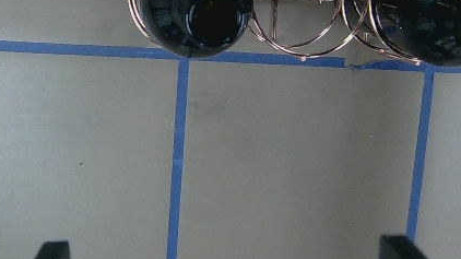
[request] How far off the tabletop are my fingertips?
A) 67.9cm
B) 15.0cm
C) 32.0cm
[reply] C
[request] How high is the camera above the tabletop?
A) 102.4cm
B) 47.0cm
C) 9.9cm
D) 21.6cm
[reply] B
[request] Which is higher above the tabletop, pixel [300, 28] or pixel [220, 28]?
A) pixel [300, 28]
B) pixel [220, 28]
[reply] B
